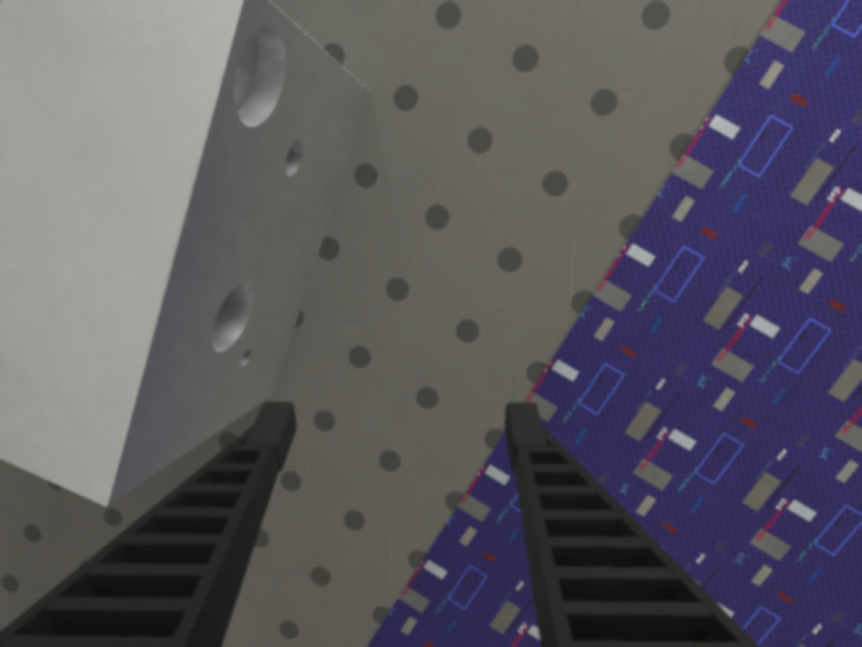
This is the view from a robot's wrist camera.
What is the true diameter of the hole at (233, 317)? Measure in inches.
1.2
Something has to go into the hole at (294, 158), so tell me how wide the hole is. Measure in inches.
0.6
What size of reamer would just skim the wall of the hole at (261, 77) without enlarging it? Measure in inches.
1.3
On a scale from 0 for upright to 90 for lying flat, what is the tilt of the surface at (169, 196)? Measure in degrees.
90
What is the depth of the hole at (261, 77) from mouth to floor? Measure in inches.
0.4
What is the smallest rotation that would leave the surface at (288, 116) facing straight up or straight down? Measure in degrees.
90
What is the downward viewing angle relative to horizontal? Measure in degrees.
77
